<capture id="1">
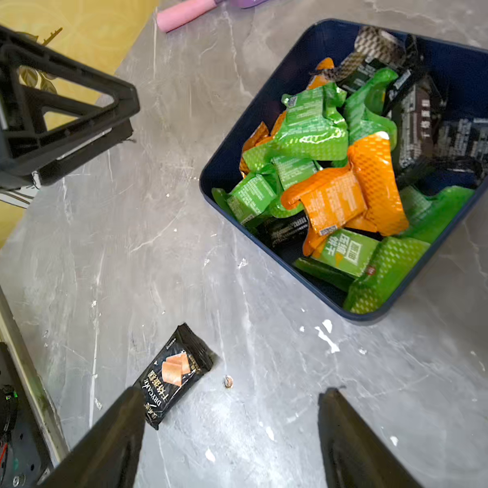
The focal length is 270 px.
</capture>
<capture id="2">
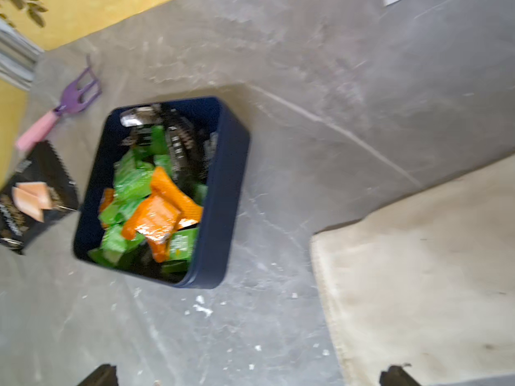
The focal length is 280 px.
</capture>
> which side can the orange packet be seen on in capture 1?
right
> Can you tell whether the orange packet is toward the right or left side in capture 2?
left
